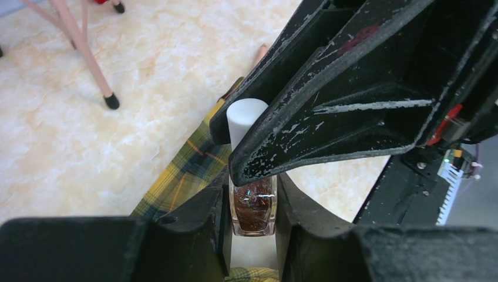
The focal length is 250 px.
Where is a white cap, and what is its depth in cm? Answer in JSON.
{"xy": [246, 108], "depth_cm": 8.9}
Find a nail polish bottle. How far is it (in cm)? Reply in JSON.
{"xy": [253, 197], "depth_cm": 10.6}
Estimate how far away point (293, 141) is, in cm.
9.4
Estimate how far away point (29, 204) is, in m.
0.338
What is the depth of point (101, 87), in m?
0.385
